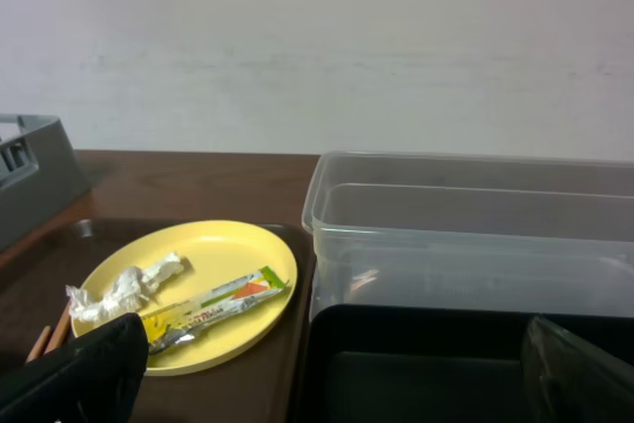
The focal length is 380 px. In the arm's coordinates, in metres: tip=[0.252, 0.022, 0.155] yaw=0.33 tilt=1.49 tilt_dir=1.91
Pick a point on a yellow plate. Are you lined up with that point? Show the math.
Yellow plate: at (227, 248)
Where the gripper would land, going straight down: below the picture
Offset right in the picture ≈ -0.116 m
Offset up in the picture ≈ 0.257 m
Picture right, in the arm's axes = (cos(yaw), sin(yaw)) = (cos(0.33), sin(0.33)) = (0.946, 0.324)
Picture up, in the arm's axes = (-sin(yaw), cos(yaw)) = (-0.324, 0.946)
Move = offset right · picture right + offset up · picture up = -0.116 · (0.946, 0.324) + 0.257 · (-0.324, 0.946) = (-0.193, 0.206) m
Goal = tip + move = (0.252, 0.022) + (-0.193, 0.206) = (0.059, 0.228) m
Distance to move = √((-0.193)² + 0.206²) = 0.282 m
Lined up (within 0.02 m)? 0.282 ≥ 0.02, so no
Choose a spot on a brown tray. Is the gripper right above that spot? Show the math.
Brown tray: at (240, 391)
Where the gripper would land, going straight down: below the picture
Offset right in the picture ≈ -0.072 m
Offset up in the picture ≈ 0.103 m
Picture right, in the arm's axes = (cos(yaw), sin(yaw)) = (cos(0.33), sin(0.33)) = (0.946, 0.324)
Picture up, in the arm's axes = (-sin(yaw), cos(yaw)) = (-0.324, 0.946)
Move = offset right · picture right + offset up · picture up = -0.072 · (0.946, 0.324) + 0.103 · (-0.324, 0.946) = (-0.101, 0.074) m
Goal = tip + move = (0.252, 0.022) + (-0.101, 0.074) = (0.151, 0.096) m
Distance to move = √((-0.101)² + 0.074²) = 0.125 m
Lined up (within 0.02 m)? 0.125 ≥ 0.02, so no
